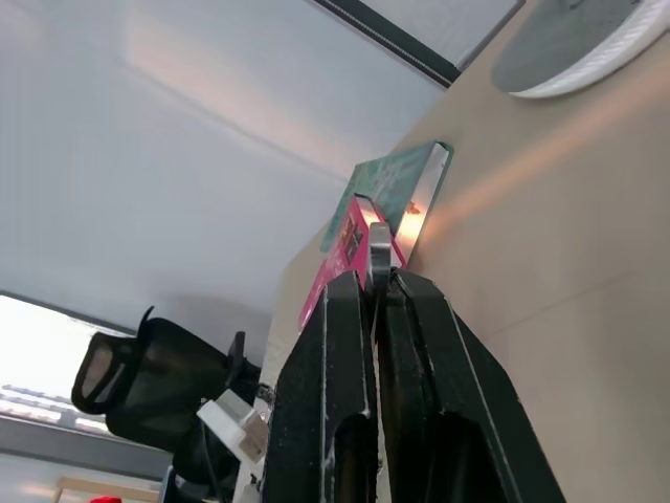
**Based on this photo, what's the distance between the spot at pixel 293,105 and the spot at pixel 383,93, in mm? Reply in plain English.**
approx 189 millimeters

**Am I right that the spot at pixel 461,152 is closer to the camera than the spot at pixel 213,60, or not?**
Yes

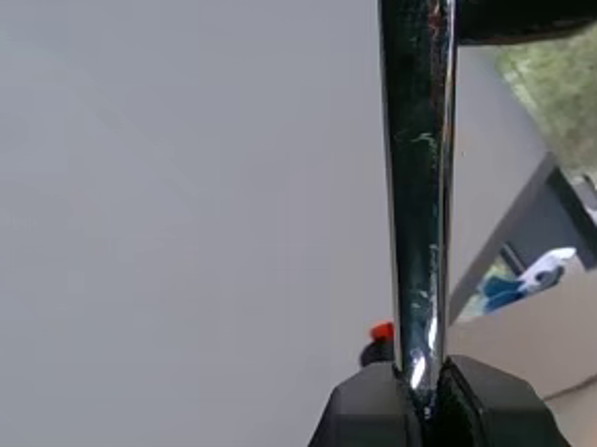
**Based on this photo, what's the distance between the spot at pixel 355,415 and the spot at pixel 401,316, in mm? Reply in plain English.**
approx 21 millimeters

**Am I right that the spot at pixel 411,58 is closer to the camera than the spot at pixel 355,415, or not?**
No

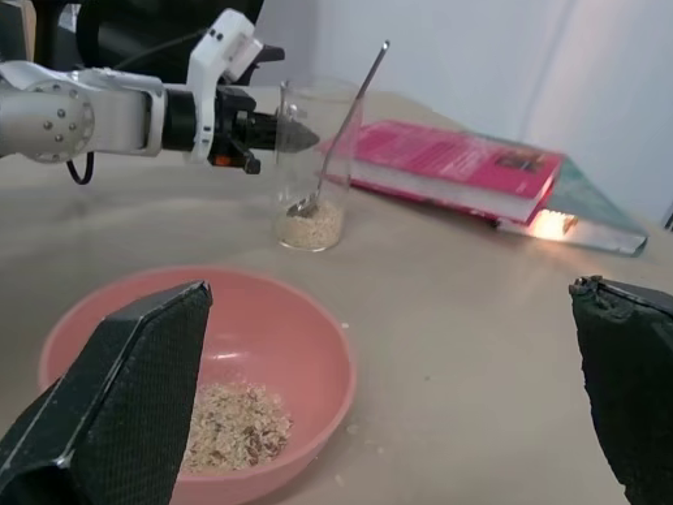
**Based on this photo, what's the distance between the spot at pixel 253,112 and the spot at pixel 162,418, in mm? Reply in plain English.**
approx 376 millimeters

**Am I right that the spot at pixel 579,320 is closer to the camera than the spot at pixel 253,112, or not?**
Yes

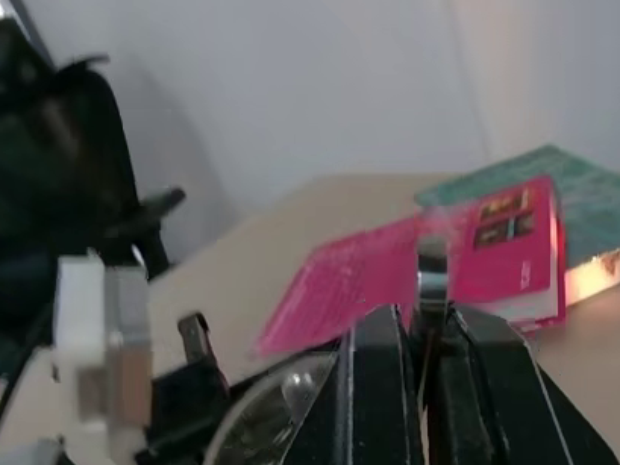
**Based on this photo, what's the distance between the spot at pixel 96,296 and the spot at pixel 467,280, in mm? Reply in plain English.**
approx 261 millimeters

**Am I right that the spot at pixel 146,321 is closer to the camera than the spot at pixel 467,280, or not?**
Yes

